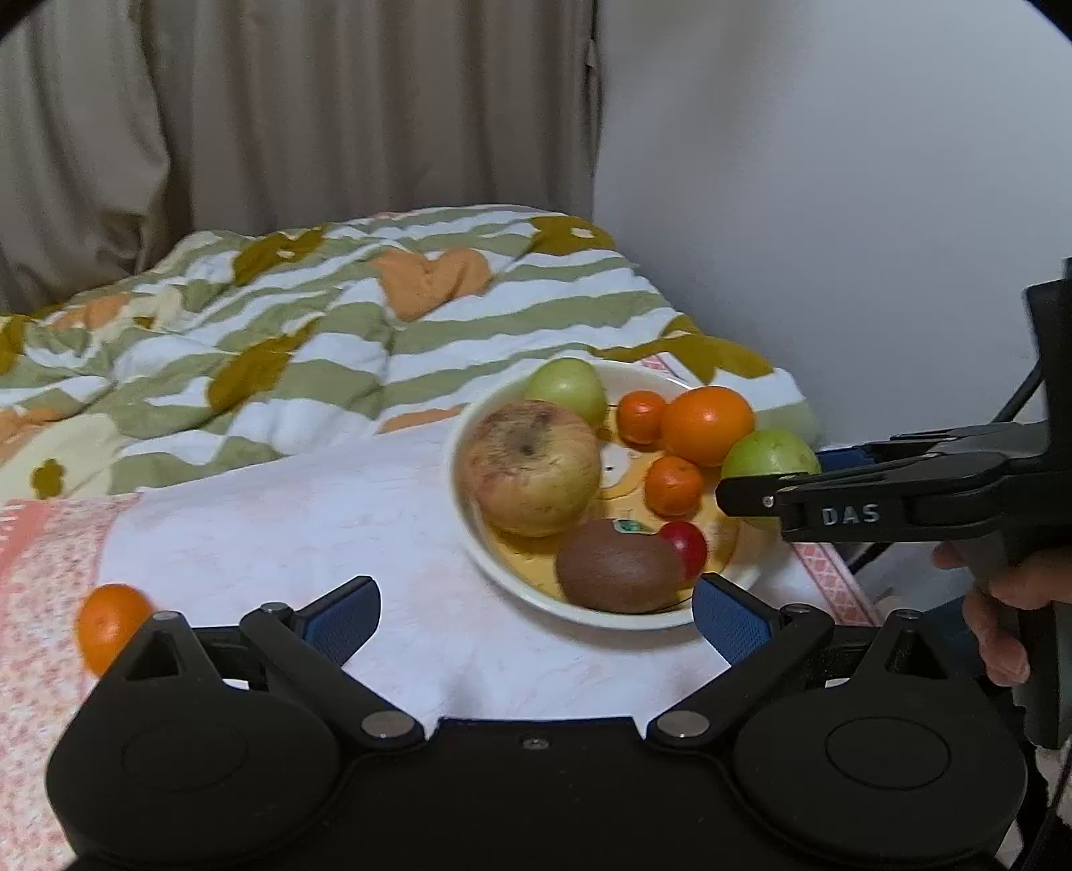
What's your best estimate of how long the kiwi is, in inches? 2.3 inches
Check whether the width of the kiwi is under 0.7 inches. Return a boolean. false
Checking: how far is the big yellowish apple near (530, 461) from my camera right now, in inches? 9.7 inches
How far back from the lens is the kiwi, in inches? 8.9 inches
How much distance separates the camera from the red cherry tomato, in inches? 10.0 inches
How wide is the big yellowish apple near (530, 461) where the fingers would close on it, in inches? 2.8 inches
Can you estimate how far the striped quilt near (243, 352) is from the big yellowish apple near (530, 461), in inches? 25.8 inches
